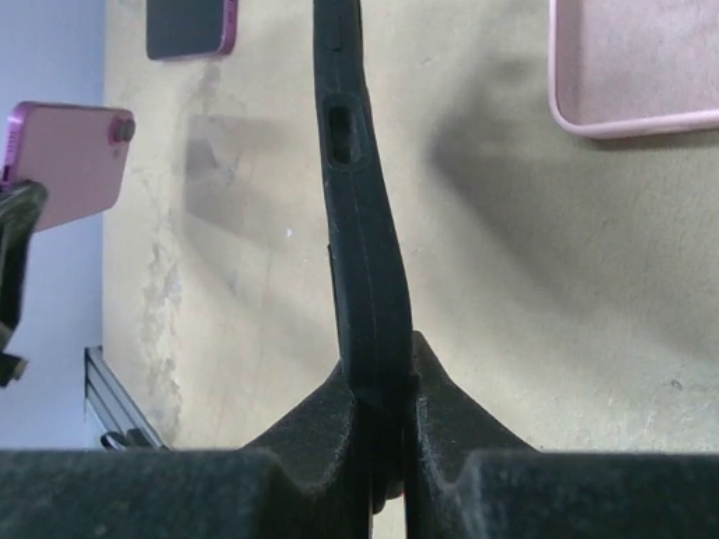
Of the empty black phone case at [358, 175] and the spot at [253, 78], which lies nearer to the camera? the empty black phone case at [358, 175]
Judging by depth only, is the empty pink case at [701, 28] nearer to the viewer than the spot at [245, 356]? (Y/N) Y
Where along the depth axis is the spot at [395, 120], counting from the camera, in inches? 10.2 in
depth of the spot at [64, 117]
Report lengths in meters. 0.333 m
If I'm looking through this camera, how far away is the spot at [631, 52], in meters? 0.169 m
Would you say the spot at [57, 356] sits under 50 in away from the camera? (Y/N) Y
